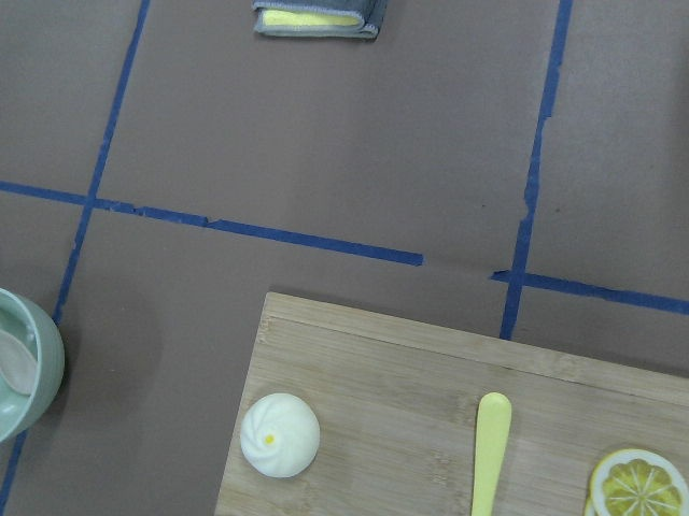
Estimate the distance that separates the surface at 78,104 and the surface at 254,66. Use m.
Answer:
Roughly 0.191 meters.
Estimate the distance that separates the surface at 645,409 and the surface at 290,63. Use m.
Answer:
Roughly 0.394 meters.
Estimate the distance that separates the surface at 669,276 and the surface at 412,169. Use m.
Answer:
Roughly 0.204 meters.
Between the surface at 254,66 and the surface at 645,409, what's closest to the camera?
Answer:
The surface at 645,409.
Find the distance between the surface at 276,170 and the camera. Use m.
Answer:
0.440 meters from the camera.
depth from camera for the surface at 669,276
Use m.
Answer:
Roughly 0.355 meters from the viewpoint.
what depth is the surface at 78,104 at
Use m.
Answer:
Depth: 0.502 meters.
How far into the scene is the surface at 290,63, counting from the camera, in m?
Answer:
The depth is 0.455 meters.
